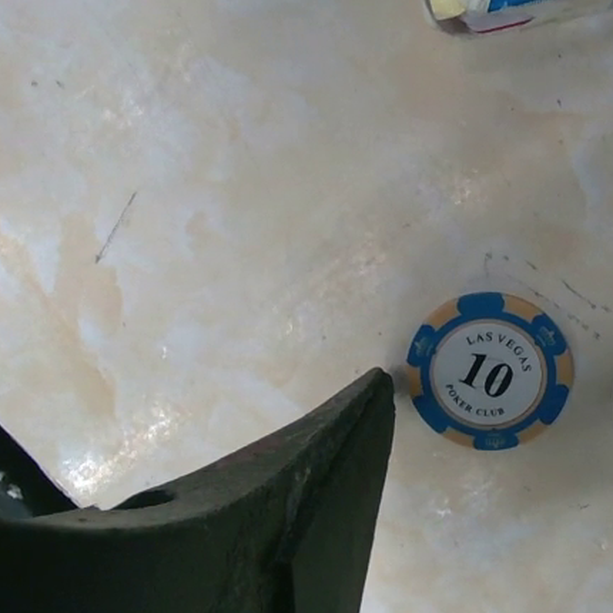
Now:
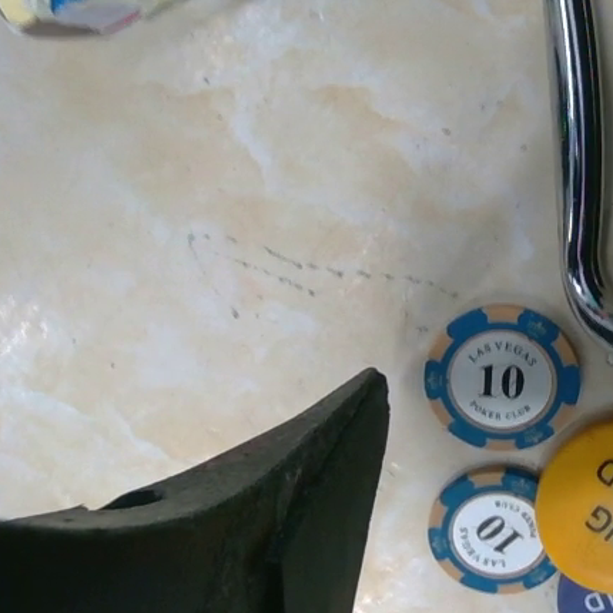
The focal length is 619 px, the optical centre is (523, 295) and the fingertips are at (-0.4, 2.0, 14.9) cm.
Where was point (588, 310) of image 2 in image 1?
out of view
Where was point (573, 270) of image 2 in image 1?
out of view
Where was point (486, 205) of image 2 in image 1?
out of view
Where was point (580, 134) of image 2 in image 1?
out of view
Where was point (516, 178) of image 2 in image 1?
out of view
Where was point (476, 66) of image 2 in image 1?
out of view
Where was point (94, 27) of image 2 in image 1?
[472, 28]
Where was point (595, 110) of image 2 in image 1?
out of view
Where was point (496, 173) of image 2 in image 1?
out of view
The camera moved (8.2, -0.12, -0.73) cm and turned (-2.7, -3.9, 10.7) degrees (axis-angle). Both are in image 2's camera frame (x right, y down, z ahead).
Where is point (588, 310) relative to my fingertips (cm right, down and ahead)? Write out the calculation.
In image 1: out of view, so can't triangulate
Depth ≈ 14.3 cm
Right of the camera = (x − centre x) × depth / focal length = (588 − 523) × 14.3 / 619 = 1.5 cm
Down from the camera = (y − centre y) × depth / focal length = (310 − 295) × 14.3 / 619 = 0.3 cm
Offset = (right, down, depth) − fingertips = (1.5, 0.3, 14.3) − (-0.4, 2.0, 14.9) = (1.9, -1.7, -0.6) cm
Is that point where the fingertips would close? maybe
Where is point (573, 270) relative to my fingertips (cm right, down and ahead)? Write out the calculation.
In image 1: out of view, so can't triangulate
Depth ≈ 14.5 cm
Right of the camera = (x − centre x) × depth / focal length = (573 − 523) × 14.5 / 619 = 1.2 cm
Down from the camera = (y − centre y) × depth / focal length = (270 − 295) × 14.5 / 619 = -0.6 cm
Offset = (right, down, depth) − fingertips = (1.2, -0.6, 14.5) − (-0.4, 2.0, 14.9) = (1.6, -2.6, -0.4) cm
Is that point where the fingertips would close? no
